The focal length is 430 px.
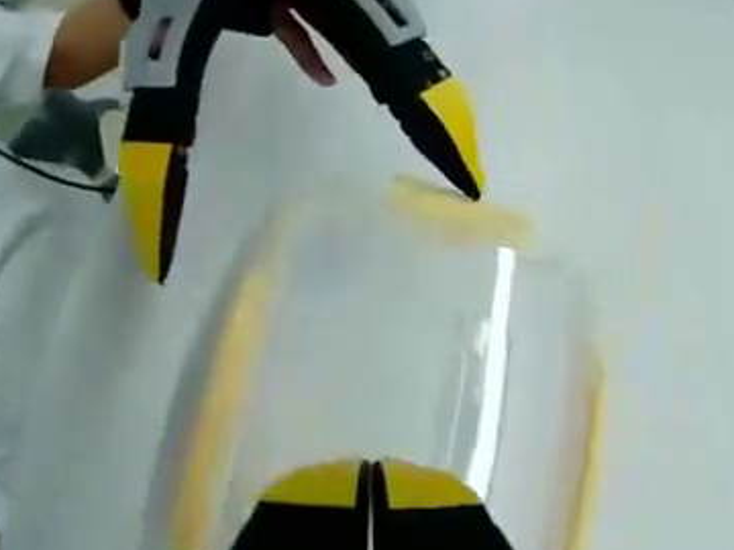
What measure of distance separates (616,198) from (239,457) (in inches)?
11.62

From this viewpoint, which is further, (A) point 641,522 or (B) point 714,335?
(B) point 714,335

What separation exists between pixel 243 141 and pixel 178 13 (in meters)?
0.12

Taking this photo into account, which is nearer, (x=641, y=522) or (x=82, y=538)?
(x=82, y=538)

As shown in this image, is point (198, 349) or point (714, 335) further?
point (714, 335)

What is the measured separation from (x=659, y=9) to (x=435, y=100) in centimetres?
64.9

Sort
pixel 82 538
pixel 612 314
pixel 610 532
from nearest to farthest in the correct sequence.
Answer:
pixel 82 538 → pixel 610 532 → pixel 612 314

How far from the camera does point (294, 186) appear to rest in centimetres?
23.8

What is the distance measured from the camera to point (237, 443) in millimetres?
183

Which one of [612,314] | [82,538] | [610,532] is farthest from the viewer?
[612,314]

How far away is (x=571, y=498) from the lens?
19.1 cm

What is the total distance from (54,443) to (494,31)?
0.44 m

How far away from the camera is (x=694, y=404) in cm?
22.1

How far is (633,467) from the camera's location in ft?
0.66

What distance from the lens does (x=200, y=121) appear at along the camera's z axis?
9.75 inches

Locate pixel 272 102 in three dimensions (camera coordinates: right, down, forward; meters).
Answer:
(-0.062, -0.112, 0.260)

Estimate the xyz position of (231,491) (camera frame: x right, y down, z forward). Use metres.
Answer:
(-0.063, 0.101, 0.174)

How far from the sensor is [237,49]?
276 mm

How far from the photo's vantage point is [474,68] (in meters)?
0.30

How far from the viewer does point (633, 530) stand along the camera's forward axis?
0.19 metres

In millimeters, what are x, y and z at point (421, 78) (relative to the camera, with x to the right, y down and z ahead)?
(20, -74, 148)

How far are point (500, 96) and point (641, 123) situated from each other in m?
0.15

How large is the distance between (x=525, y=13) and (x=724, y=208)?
0.28 m
